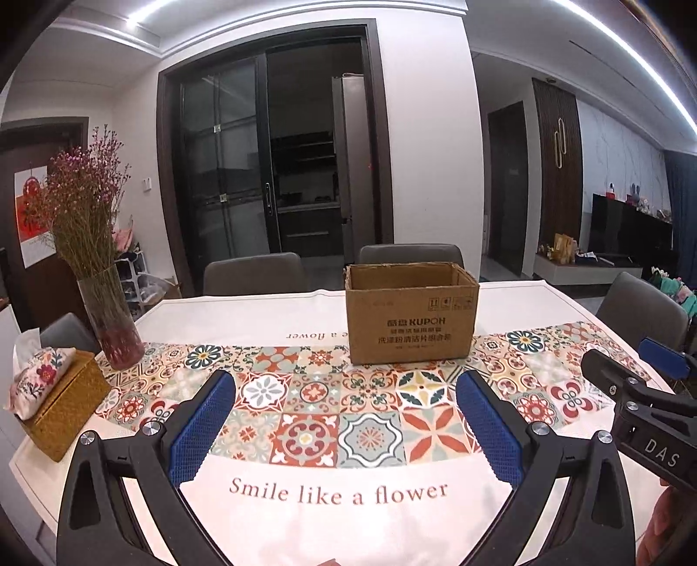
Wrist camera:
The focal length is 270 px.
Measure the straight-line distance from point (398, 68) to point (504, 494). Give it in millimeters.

About 1825 mm.

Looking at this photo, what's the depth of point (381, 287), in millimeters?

I'd estimate 576 mm.

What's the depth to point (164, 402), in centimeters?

Depth: 39.6 cm.

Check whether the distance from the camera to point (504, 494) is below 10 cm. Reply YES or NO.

NO.

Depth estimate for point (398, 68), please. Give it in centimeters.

Close to 112.5 cm.

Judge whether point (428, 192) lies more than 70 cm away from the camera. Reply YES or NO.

YES.

